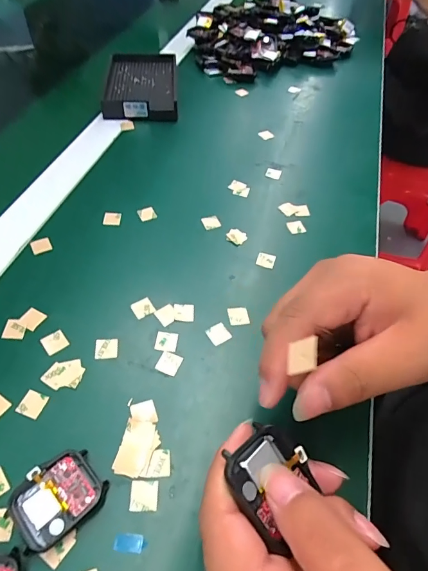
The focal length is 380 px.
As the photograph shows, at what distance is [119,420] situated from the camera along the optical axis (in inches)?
9.60

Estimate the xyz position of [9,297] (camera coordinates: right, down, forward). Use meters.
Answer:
(-0.159, 0.009, 0.298)

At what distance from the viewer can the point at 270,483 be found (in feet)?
0.534

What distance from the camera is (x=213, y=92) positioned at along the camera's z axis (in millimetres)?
530

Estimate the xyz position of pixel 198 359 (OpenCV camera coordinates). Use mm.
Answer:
(-11, 53, 275)

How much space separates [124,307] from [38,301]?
0.067m

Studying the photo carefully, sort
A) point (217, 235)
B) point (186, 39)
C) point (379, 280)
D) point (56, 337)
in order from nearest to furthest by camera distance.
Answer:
point (379, 280) < point (56, 337) < point (217, 235) < point (186, 39)

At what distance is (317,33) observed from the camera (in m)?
0.606

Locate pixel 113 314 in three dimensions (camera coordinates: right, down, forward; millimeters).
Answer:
(-77, 22, 294)

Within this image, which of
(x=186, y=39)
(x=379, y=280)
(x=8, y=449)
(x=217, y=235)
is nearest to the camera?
(x=379, y=280)

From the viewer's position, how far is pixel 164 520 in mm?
213

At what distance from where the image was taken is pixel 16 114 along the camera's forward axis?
126.8cm

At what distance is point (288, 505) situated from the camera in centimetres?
15.4

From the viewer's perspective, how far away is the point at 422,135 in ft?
2.975

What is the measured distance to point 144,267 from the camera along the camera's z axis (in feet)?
1.063

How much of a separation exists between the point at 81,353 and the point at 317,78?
0.526m

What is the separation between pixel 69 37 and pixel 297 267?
118.0 centimetres

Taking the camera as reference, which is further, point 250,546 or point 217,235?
point 217,235

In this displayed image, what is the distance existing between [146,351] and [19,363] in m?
0.086

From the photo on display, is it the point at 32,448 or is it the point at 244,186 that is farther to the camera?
the point at 244,186

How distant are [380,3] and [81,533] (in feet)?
3.771

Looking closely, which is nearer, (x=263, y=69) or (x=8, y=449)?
(x=8, y=449)

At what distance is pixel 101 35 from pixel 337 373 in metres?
1.293
